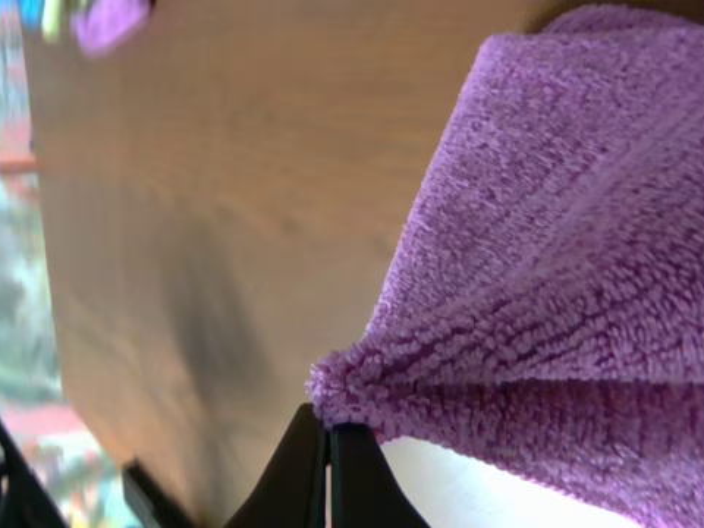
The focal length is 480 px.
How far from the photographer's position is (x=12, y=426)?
108.9cm

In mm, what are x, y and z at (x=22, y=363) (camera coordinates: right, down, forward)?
(-772, 233, 1064)

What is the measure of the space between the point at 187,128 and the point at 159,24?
0.330ft

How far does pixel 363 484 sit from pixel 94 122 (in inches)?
24.10

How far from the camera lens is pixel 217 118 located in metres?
0.371

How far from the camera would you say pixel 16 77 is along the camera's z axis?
0.909m

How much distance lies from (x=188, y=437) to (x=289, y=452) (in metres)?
0.496

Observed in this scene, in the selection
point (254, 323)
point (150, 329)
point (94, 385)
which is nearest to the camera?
point (254, 323)

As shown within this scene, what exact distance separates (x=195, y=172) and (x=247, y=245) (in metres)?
0.092

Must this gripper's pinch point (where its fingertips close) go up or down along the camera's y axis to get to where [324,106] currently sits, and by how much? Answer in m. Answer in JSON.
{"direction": "up", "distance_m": 0.131}

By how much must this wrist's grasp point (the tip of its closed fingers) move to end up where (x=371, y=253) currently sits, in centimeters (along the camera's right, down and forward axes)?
(1.8, -4.1, 19.0)

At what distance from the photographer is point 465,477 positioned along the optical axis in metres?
0.264

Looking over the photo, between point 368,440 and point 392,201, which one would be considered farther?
point 392,201

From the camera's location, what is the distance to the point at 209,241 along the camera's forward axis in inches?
16.15

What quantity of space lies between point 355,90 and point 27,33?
2.284ft

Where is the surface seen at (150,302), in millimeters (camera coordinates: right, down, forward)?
(-227, 44, 522)

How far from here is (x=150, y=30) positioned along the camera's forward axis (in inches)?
16.68

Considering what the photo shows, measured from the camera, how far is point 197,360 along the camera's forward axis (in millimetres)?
464

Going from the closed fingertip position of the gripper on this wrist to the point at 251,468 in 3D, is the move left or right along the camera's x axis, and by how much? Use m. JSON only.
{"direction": "left", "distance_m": 0.085}

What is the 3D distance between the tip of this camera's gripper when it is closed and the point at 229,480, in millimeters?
421

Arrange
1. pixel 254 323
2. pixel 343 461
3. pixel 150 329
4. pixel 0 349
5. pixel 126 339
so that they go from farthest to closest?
pixel 0 349
pixel 126 339
pixel 150 329
pixel 254 323
pixel 343 461

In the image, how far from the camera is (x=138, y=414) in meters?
0.605

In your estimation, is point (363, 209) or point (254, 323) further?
point (254, 323)

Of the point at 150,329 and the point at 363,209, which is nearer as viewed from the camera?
the point at 363,209

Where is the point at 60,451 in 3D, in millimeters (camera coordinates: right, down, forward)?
(-743, 478, 1164)

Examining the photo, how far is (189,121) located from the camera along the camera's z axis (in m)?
0.402

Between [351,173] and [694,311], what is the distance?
0.205 m
